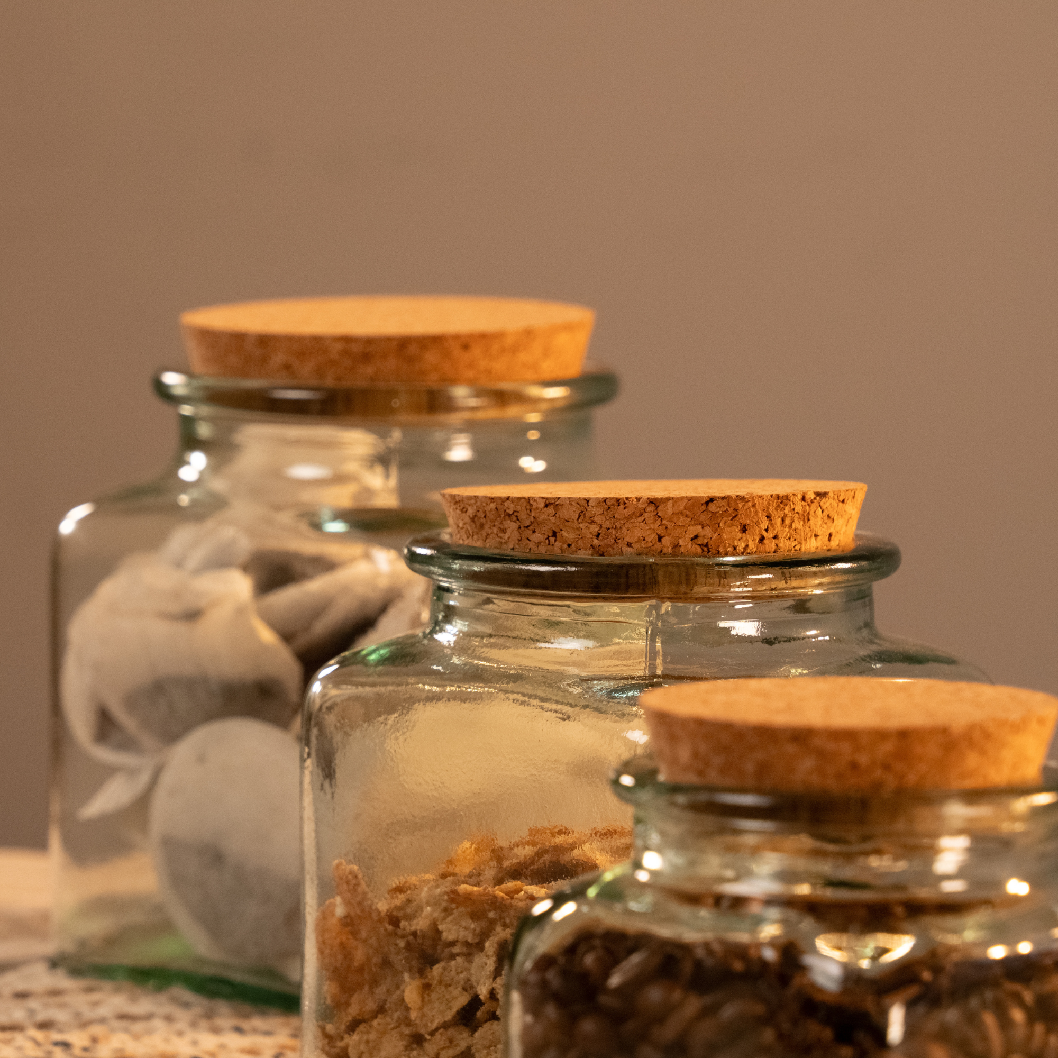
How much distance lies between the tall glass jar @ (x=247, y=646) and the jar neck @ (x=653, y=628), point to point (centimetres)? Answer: 18 centimetres
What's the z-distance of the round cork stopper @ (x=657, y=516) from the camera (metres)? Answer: 0.52 metres
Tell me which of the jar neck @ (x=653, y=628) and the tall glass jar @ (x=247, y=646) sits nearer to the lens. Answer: the jar neck
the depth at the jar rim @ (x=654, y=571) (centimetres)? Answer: 51 centimetres
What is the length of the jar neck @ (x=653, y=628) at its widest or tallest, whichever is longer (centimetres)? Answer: 9 centimetres
